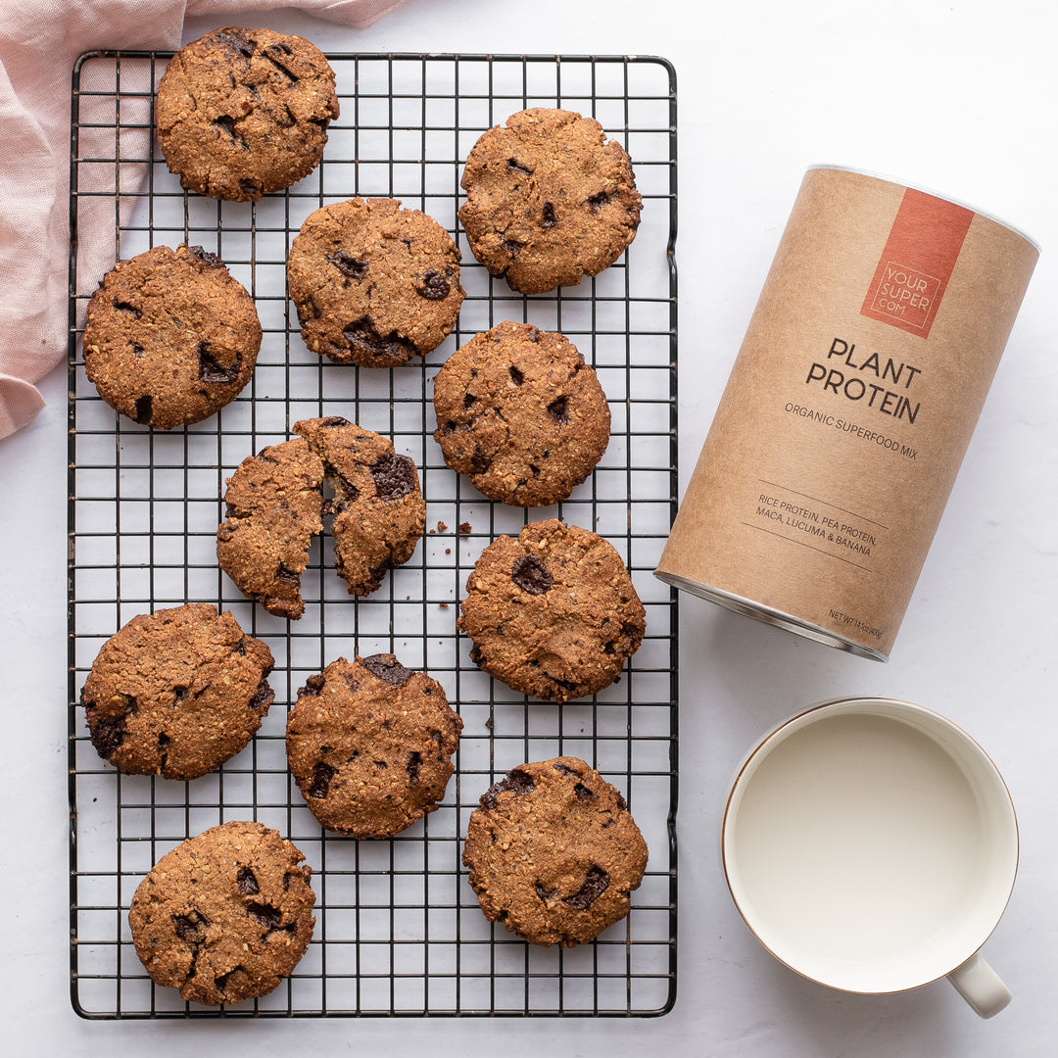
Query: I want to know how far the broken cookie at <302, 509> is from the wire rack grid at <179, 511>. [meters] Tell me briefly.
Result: 0.059 meters
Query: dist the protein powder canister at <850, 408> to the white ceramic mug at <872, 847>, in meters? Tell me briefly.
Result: 0.181 meters
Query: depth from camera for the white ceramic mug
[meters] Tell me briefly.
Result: Looks like 0.649 meters.
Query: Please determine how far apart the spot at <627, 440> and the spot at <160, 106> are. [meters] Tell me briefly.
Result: Approximately 0.234 meters.
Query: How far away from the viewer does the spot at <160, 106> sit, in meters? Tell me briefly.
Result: Maybe 0.656 meters.
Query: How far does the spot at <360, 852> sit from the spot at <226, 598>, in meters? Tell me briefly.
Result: About 0.118 meters.
